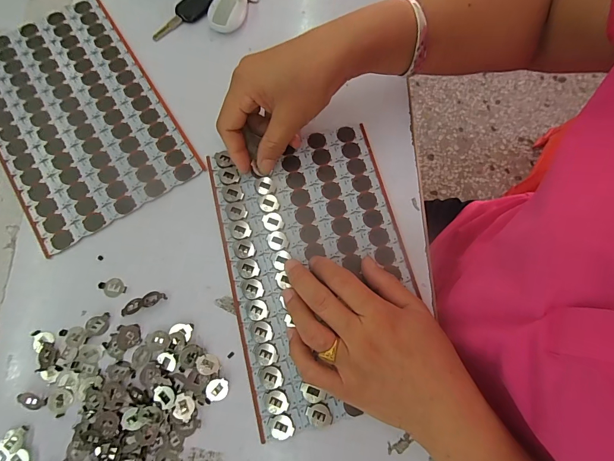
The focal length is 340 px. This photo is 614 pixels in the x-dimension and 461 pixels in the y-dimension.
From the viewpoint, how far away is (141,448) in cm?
26.1

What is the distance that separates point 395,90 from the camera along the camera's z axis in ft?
1.169

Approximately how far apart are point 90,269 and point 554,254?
0.352 metres

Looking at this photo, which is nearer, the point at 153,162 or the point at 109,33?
the point at 153,162

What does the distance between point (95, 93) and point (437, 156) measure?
1075 millimetres

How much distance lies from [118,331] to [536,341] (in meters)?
0.305

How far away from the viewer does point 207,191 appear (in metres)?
0.324

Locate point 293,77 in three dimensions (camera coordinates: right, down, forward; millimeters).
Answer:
(-10, -116, 263)

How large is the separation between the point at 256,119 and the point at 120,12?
0.696ft

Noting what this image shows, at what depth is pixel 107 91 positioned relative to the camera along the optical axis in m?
0.351

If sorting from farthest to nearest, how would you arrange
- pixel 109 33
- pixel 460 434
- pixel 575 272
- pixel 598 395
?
pixel 109 33 → pixel 460 434 → pixel 575 272 → pixel 598 395

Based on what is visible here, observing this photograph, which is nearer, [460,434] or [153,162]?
[460,434]

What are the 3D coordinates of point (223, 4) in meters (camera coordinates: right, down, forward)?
(-0.089, -0.242, 0.370)

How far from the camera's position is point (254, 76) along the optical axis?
26.3cm

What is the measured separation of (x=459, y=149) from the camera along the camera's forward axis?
119.9 centimetres

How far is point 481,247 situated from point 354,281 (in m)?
0.141

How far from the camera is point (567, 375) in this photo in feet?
0.602

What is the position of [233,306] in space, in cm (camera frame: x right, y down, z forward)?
(-6.3, 6.5, 29.6)

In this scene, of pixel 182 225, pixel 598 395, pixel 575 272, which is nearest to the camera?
pixel 598 395

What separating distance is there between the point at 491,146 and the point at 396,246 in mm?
1099

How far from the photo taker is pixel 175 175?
327 mm

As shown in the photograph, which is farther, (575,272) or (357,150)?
(357,150)

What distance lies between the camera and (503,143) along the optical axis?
1209 mm
